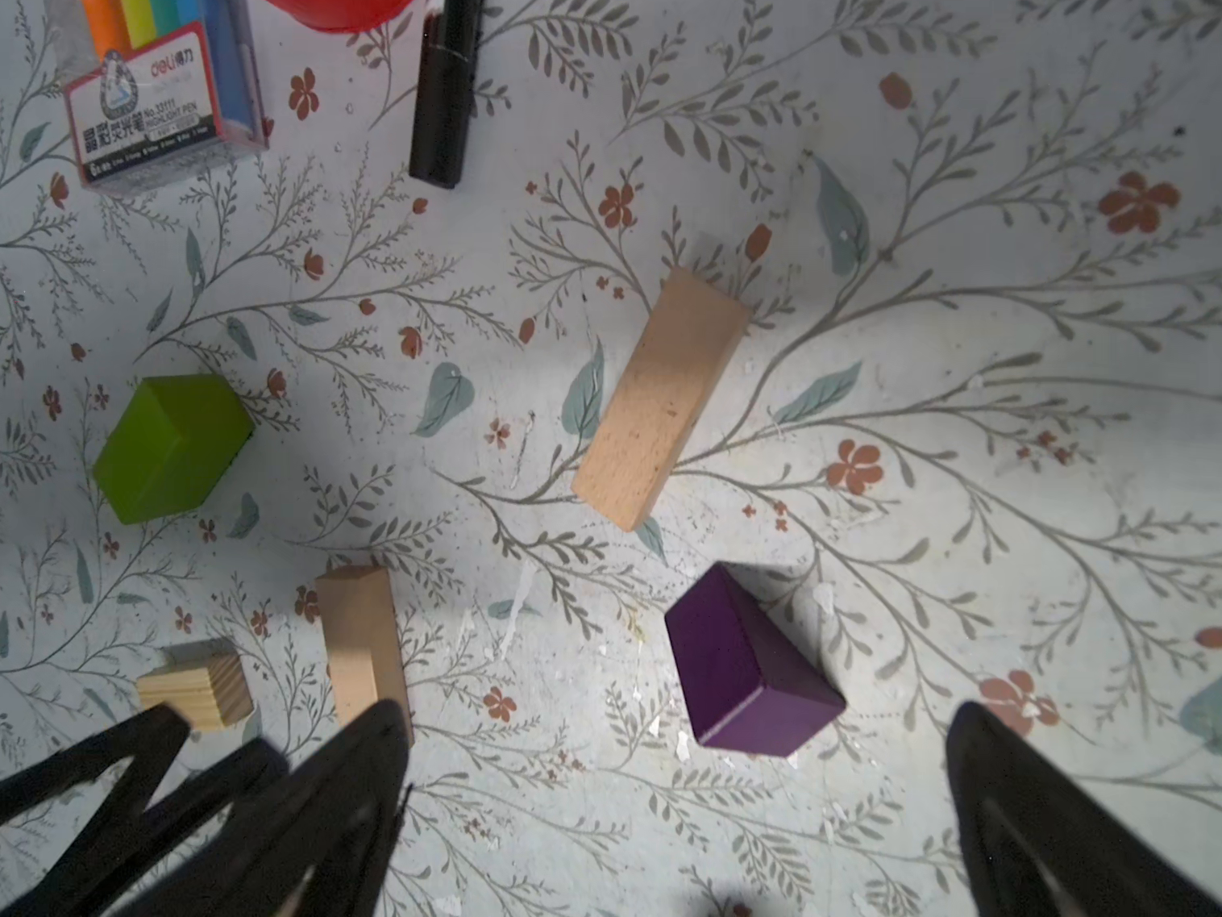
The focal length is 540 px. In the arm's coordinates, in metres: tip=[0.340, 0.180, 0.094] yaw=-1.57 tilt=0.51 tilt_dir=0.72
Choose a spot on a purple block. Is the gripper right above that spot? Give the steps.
Purple block: at (762, 700)
Going straight down, the gripper lands at: (764, 566)
Error right in the image ~ 0.005 m
Error up in the image ~ -0.026 m
Image right, in the arm's axes = (cos(yaw), sin(yaw)) = (cos(-1.57), sin(-1.57)) = (0.001, -1.000)
Image up, in the arm's axes = (-sin(yaw), cos(yaw)) = (1.000, 0.001)
Move = error right * image right + error up * image up = 0.005 * (0.001, -1.000) + (-0.026) * (1.000, 0.001) = (-0.026, -0.005) m
Target = tip + move = (0.340, 0.180) + (-0.026, -0.005) = (0.314, 0.175) m
Distance to move = sqrt((-0.026)**2 + (-0.005)**2) = 0.026 m
Lined up (within 0.02 m)? 0.026 >= 0.02, so no
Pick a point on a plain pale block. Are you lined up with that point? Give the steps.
Plain pale block: at (203, 686)
Going straight down, the gripper lands at: (764, 566)
Error right in the image ~ -0.262 m
Error up in the image ~ -0.080 m
Image right, in the arm's axes = (cos(yaw), sin(yaw)) = (cos(-1.57), sin(-1.57)) = (0.001, -1.000)
Image up, in the arm's axes = (-sin(yaw), cos(yaw)) = (1.000, 0.001)
Move = error right * image right + error up * image up = -0.262 * (0.001, -1.000) + (-0.080) * (1.000, 0.001) = (-0.080, 0.262) m
Target = tip + move = (0.340, 0.180) + (-0.080, 0.262) = (0.260, 0.442) m
Distance to move = sqrt((-0.080)**2 + 0.262**2) = 0.274 m
Lined up (within 0.02 m)? 0.274 >= 0.02, so no
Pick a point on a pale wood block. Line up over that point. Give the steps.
Pale wood block: at (698, 323)
Going straight down, the gripper lands at: (764, 566)
Error right in the image ~ -0.017 m
Error up in the image ~ 0.071 m
Image right, in the arm's axes = (cos(yaw), sin(yaw)) = (cos(-1.57), sin(-1.57)) = (0.001, -1.000)
Image up, in the arm's axes = (-sin(yaw), cos(yaw)) = (1.000, 0.001)
Move = error right * image right + error up * image up = -0.017 * (0.001, -1.000) + 0.071 * (1.000, 0.001) = (0.071, 0.017) m
Target = tip + move = (0.340, 0.180) + (0.071, 0.017) = (0.411, 0.197) m
Distance to move = sqrt(0.071**2 + 0.017**2) = 0.073 m
Lined up to begin with (within 0.02 m)? 0.073 >= 0.02, so no
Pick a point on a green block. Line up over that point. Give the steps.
Green block: at (182, 431)
Going straight down, the gripper lands at: (764, 566)
Error right in the image ~ -0.229 m
Error up in the image ~ 0.036 m
Image right, in the arm's axes = (cos(yaw), sin(yaw)) = (cos(-1.57), sin(-1.57)) = (0.001, -1.000)
Image up, in the arm's axes = (-sin(yaw), cos(yaw)) = (1.000, 0.001)
Move = error right * image right + error up * image up = -0.229 * (0.001, -1.000) + 0.036 * (1.000, 0.001) = (0.036, 0.229) m
Target = tip + move = (0.340, 0.180) + (0.036, 0.229) = (0.376, 0.409) m
Distance to move = sqrt(0.036**2 + 0.229**2) = 0.232 m
Lined up to begin with (within 0.02 m)? 0.232 >= 0.02, so no
